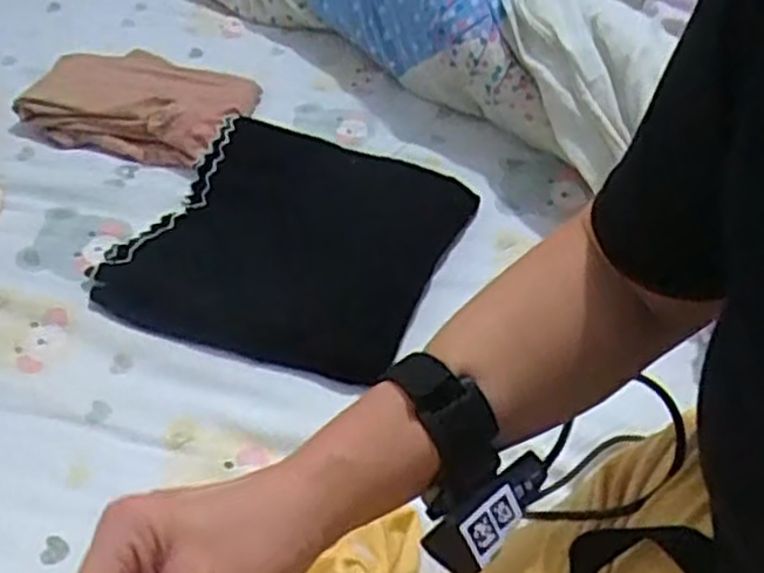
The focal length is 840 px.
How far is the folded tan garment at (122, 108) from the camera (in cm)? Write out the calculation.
Opposite edges: (46, 73), (250, 114)
Physical size ≈ 23.2 cm
Size in the image = √((250 − 46)² + (114 − 73)²) = 208 px
Distance = focal length × physical size ÷ size in the image = 840 × 23.2 ÷ 208 = 93.7 cm
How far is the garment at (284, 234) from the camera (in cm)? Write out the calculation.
Opposite edges: (90, 270), (396, 357)
Physical size ≈ 29.1 cm
Size in the image = √((396 − 90)² + (357 − 270)²) = 318 px
Distance = focal length × physical size ÷ size in the image = 840 × 29.1 ÷ 318 = 76.9 cm
